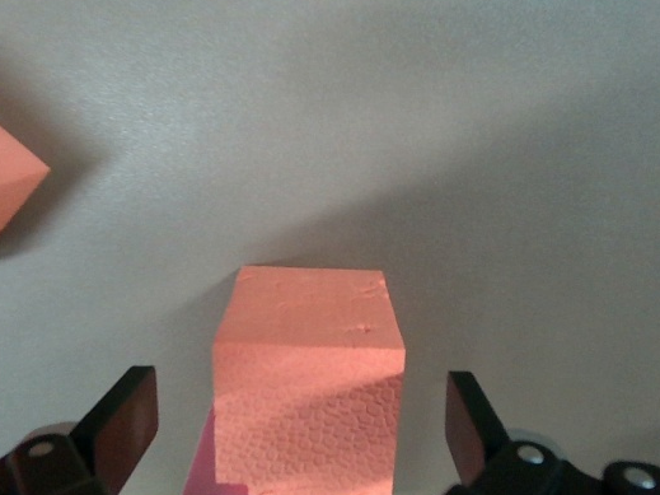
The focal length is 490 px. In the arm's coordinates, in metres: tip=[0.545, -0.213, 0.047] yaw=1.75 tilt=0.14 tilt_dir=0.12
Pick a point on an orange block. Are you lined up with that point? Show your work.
Orange block: at (308, 345)
Going straight down, the gripper lands at: (302, 396)
Offset right in the image ≈ 0.004 m
Offset up in the image ≈ 0.024 m
Image right, in the arm's axes = (cos(yaw), sin(yaw)) = (cos(1.75), sin(1.75)) = (-0.178, 0.984)
Image up, in the arm's axes = (-sin(yaw), cos(yaw)) = (-0.984, -0.178)
Move = offset right * image right + offset up * image up = 0.004 * (-0.178, 0.984) + 0.024 * (-0.984, -0.178) = (-0.024, 0.000) m
New position = tip + move = (0.545, -0.213) + (-0.024, 0.000) = (0.521, -0.213) m
Distance to move = sqrt((-0.024)^2 + 0.000^2) = 0.024 m
Lined up (within 0.02 m)? 0.024 >= 0.02, so no
